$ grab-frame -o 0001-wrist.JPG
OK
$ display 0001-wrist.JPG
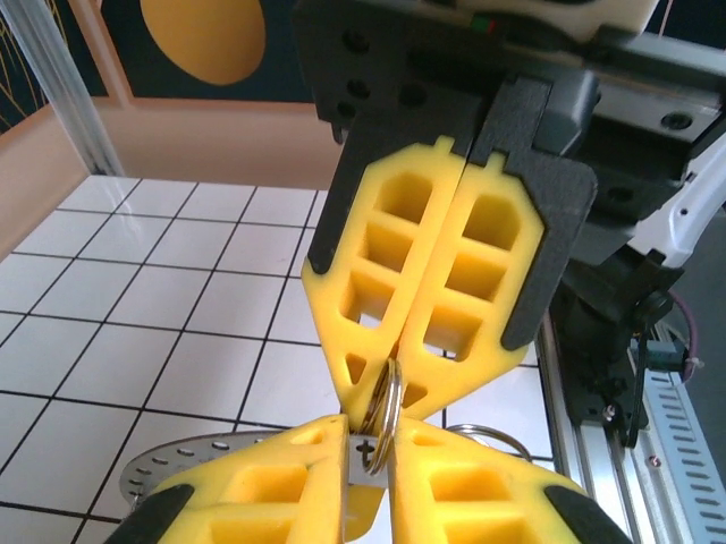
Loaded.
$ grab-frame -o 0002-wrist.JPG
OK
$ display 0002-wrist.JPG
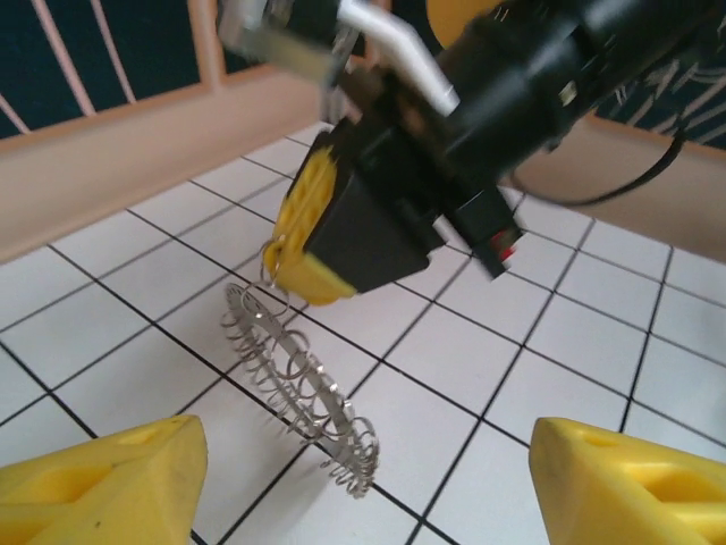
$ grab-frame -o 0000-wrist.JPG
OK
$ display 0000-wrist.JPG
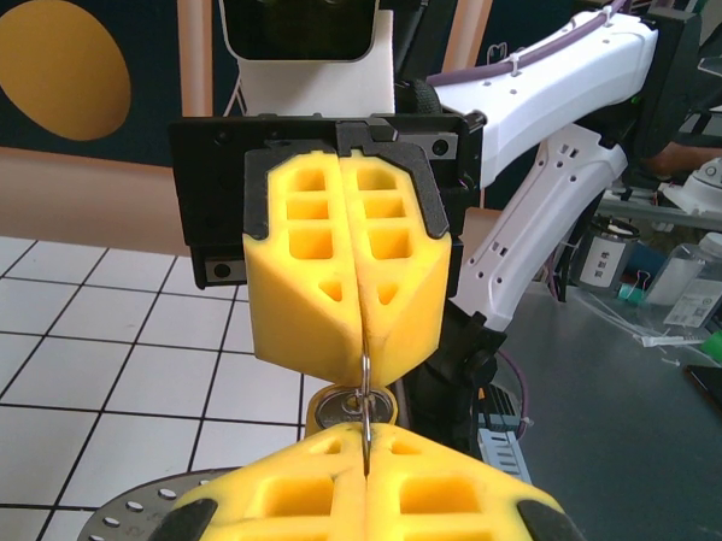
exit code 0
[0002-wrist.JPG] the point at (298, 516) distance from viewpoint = 0.31 m
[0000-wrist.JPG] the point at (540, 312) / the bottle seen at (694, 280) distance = 0.22 m
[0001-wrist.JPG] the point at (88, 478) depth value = 0.40 m
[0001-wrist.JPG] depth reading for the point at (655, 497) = 0.38 m
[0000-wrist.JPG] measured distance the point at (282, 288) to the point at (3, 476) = 0.45 m
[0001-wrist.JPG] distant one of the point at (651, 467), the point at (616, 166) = the point at (651, 467)
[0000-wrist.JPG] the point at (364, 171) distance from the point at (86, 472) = 0.43 m
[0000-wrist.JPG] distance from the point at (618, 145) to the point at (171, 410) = 0.49 m
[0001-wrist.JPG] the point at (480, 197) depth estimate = 0.10 m
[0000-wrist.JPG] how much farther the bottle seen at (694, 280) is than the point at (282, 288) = 0.60 m
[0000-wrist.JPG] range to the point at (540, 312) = 0.75 m
